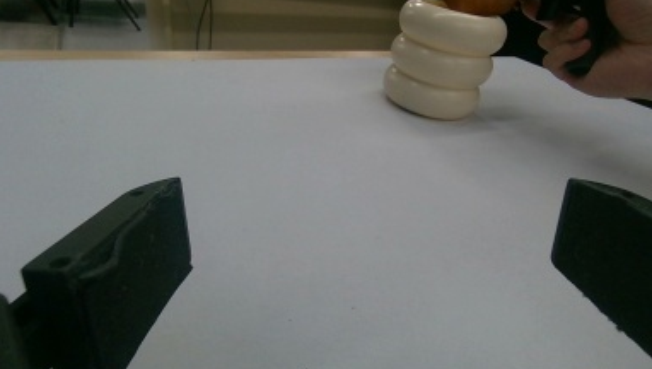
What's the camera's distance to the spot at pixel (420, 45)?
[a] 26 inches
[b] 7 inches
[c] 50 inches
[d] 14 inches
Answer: [d]
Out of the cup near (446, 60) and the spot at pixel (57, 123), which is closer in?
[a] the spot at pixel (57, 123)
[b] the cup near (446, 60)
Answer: [a]
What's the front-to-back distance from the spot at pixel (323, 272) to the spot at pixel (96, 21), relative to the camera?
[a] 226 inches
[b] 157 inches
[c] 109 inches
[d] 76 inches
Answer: [c]
